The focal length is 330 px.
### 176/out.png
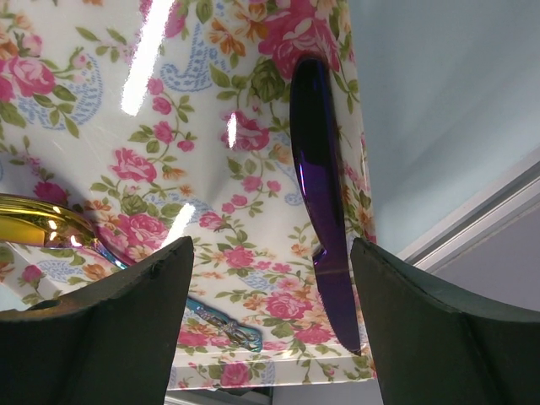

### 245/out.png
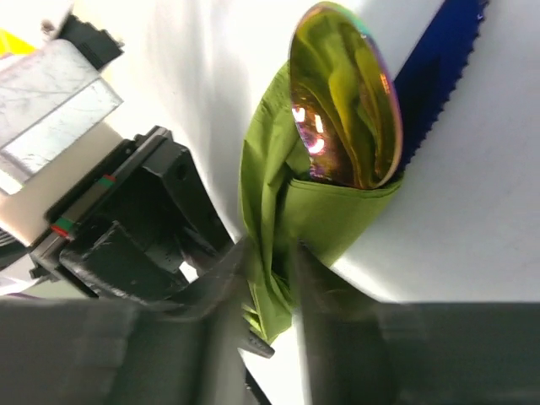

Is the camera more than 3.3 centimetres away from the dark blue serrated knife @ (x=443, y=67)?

yes

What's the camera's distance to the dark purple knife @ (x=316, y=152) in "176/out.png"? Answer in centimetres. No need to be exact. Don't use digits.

thirteen centimetres

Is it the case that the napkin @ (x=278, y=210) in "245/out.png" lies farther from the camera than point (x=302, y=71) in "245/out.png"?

yes

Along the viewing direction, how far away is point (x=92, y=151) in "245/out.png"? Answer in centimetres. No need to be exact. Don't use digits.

fourteen centimetres

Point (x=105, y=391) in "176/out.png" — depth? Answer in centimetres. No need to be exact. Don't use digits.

eight centimetres

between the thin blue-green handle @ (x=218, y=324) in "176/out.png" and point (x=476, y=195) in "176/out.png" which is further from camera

the thin blue-green handle @ (x=218, y=324) in "176/out.png"

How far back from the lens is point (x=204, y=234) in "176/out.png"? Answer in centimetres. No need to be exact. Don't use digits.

seventeen centimetres

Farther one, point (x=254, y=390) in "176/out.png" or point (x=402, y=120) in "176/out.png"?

point (x=254, y=390) in "176/out.png"

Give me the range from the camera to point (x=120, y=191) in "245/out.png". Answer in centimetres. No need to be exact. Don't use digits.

fourteen centimetres

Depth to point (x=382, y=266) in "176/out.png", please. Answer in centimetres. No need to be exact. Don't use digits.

eleven centimetres

